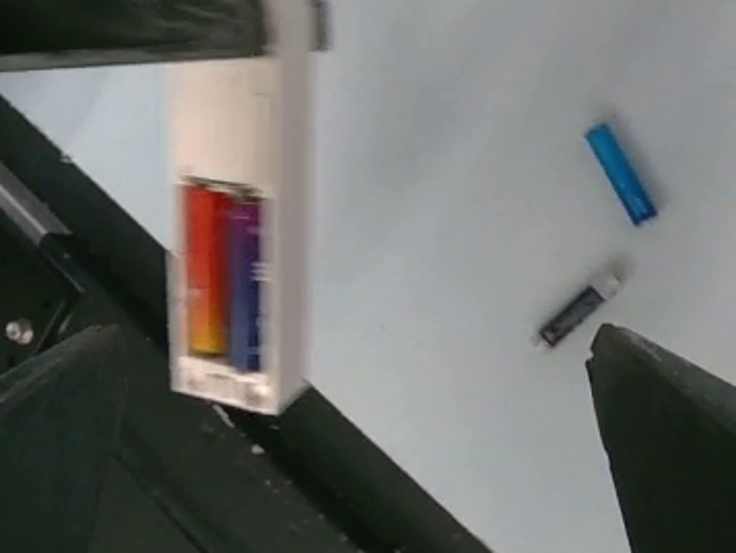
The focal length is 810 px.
Operator: Advance the TCP 2 centimetres along its approach direction: would it remain short of the red battery @ (209, 203)? Reply YES or NO.
Robot: YES
Operator: What's the distance between the gripper's fingertips and the blue battery @ (607, 147), in centimeters? Just the number.
Robot: 20.7
